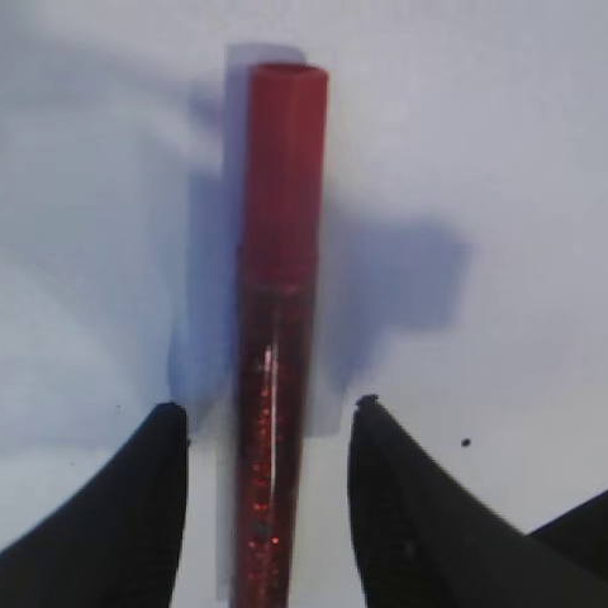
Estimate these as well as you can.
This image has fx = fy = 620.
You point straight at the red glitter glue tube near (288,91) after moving zero inches right and three inches up.
